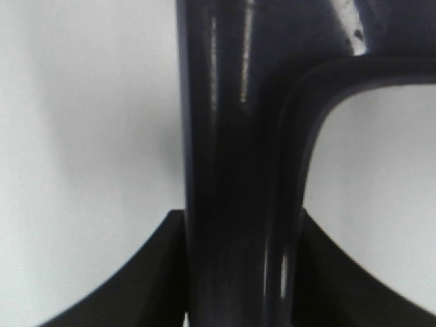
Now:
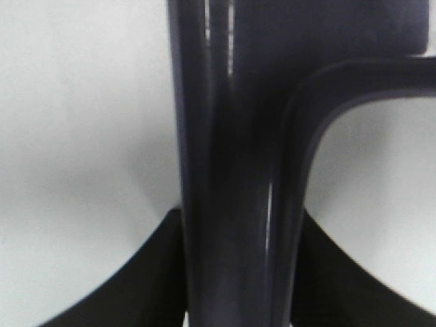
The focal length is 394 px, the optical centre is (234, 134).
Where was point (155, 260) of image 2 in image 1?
on the gripper
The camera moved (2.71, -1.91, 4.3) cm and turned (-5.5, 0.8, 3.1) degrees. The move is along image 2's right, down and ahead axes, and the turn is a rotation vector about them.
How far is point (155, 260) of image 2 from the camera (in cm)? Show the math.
Match in image 1: it moves with the camera, so can't triangulate
Depth by eye ≈ 8.7 cm
